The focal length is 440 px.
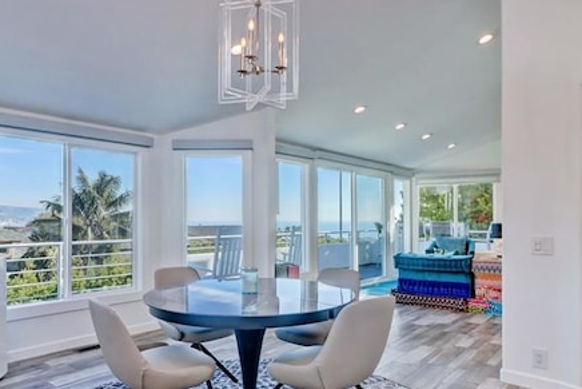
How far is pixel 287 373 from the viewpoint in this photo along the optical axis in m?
2.11

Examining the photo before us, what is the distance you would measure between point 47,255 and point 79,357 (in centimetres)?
102

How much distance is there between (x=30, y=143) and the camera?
4007 mm

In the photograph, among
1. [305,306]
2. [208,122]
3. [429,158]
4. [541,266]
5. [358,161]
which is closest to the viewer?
[305,306]

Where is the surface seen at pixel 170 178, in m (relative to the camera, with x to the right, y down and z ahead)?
(-1.34, -0.17, 4.85)

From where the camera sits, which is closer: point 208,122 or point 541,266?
point 541,266

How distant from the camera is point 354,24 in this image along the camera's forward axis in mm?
3725

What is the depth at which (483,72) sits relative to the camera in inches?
220

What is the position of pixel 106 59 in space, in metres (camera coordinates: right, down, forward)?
(-1.43, -1.03, 3.40)

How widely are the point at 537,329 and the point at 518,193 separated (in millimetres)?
965

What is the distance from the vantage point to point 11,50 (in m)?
3.05

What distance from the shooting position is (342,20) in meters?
3.63

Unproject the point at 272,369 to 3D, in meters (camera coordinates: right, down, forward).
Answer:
(-0.09, 0.88, 2.17)

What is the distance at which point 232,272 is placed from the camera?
4960 mm

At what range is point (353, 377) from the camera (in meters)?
2.09

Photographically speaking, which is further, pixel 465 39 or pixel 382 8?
pixel 465 39

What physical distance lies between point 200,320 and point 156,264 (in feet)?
9.70

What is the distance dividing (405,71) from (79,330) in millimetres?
4250

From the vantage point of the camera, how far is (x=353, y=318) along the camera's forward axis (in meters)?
1.99

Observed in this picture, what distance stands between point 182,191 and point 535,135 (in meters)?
3.34

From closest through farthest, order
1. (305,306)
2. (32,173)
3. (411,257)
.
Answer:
(305,306) → (32,173) → (411,257)

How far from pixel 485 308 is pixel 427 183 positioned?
15.4 ft
